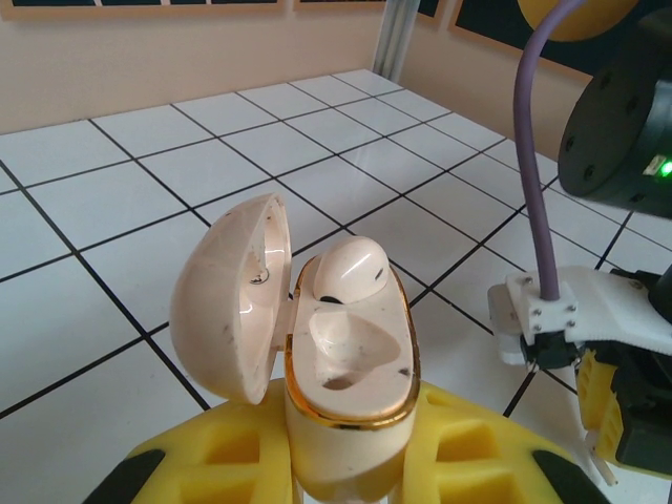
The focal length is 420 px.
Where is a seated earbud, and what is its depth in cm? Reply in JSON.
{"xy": [353, 270], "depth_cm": 8.2}
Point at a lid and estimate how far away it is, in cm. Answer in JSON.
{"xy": [229, 301], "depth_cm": 6.6}
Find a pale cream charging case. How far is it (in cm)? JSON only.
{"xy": [351, 352], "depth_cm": 7.5}
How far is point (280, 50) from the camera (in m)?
0.609
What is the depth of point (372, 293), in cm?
8.5
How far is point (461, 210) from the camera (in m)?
0.461
